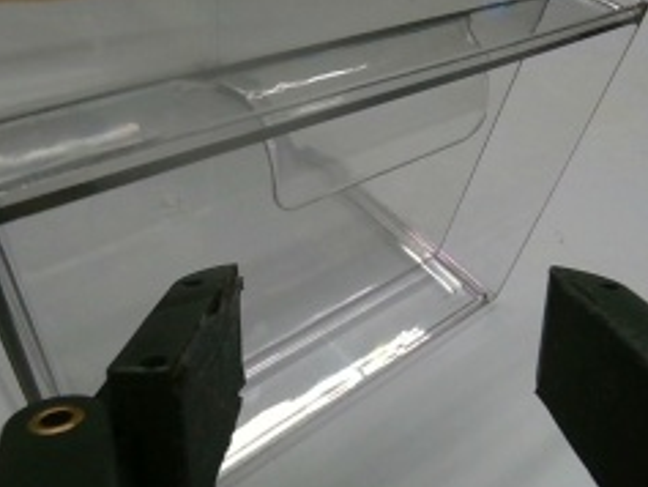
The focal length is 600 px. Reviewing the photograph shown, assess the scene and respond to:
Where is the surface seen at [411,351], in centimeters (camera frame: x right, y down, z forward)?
(3.0, 3.7, 20.3)

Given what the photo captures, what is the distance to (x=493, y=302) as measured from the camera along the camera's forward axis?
225 millimetres

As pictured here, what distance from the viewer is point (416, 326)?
0.211 meters

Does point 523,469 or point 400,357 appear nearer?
point 523,469

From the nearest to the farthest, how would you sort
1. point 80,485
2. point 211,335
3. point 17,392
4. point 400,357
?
point 80,485, point 211,335, point 17,392, point 400,357

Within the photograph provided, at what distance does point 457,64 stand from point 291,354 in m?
0.115

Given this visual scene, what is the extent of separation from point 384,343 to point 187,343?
13.8 cm

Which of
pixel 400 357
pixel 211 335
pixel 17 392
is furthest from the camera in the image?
pixel 400 357

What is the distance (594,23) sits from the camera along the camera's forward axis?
0.136 metres

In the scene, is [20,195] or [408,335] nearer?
[20,195]

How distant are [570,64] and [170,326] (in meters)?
0.130

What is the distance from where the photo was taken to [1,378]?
17.4 cm

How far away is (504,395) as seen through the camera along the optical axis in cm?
19.5

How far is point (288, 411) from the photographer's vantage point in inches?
7.08

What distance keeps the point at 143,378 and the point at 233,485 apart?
10.7cm

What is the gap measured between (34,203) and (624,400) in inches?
3.03

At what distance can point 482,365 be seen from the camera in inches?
7.98

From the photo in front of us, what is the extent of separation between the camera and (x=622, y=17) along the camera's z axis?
0.142 meters

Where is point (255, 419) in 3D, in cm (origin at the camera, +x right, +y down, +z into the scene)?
(-2.1, 5.3, 17.6)

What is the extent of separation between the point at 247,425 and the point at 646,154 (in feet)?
0.880

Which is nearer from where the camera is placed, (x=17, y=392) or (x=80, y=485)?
(x=80, y=485)

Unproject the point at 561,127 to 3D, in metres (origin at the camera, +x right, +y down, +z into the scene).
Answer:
(0.069, -0.033, 0.172)

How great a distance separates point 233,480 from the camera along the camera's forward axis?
0.162 meters
